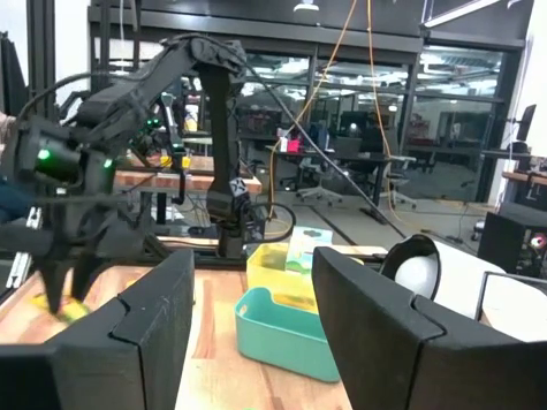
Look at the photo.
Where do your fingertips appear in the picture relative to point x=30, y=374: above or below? above
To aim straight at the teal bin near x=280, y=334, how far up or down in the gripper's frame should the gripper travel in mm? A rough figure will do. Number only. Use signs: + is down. 245
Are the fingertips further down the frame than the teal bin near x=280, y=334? no
